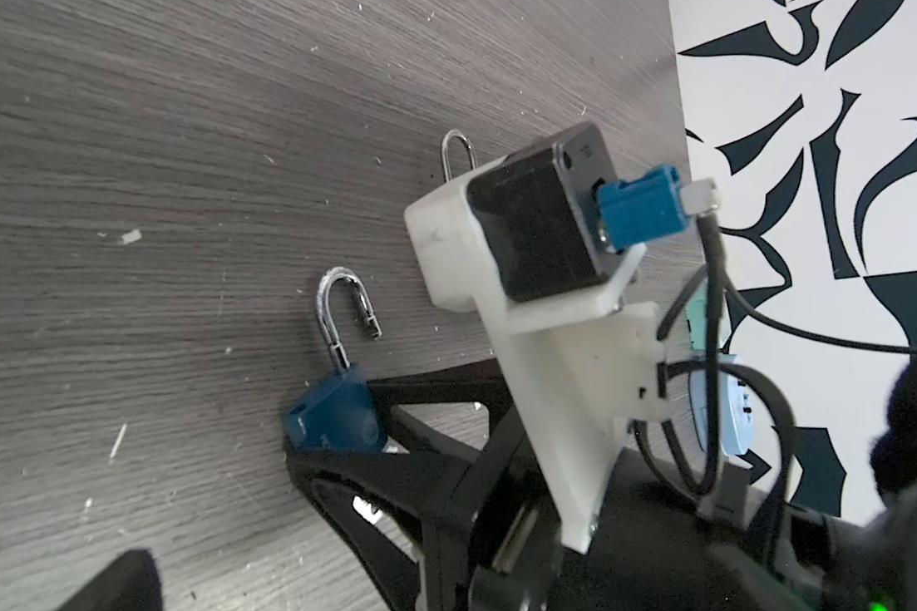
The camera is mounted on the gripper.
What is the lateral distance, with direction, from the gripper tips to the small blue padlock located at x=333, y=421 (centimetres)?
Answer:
left 3.1 cm
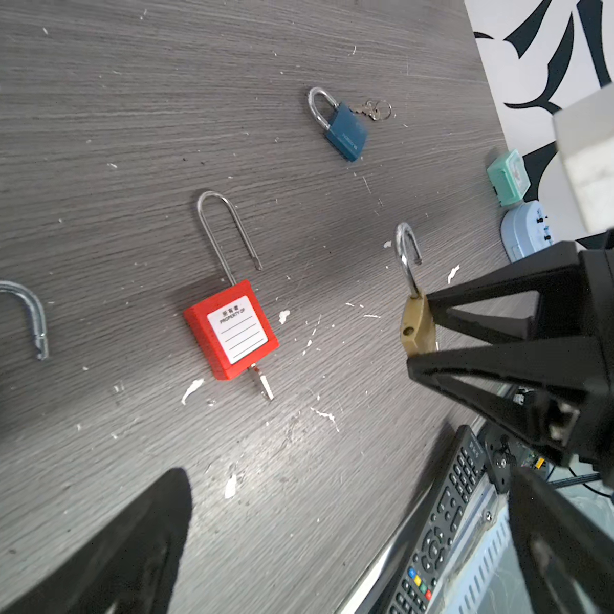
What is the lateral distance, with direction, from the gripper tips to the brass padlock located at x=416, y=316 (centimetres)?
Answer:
right 3.8 cm
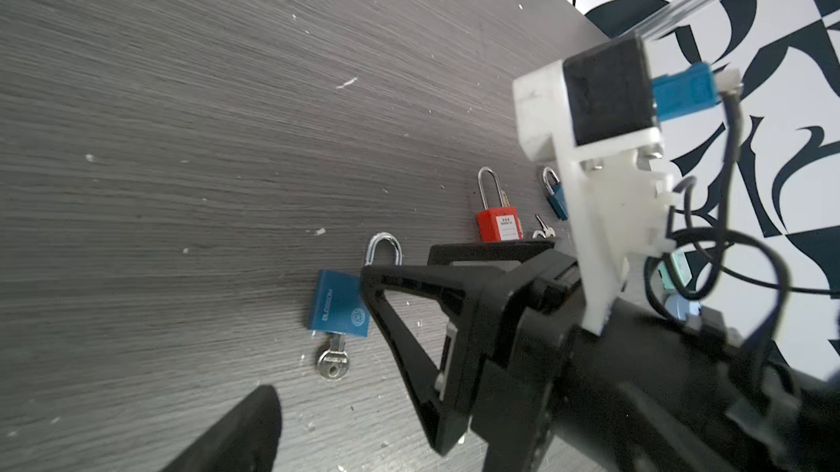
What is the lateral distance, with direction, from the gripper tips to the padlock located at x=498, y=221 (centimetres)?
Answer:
right 5.7 cm
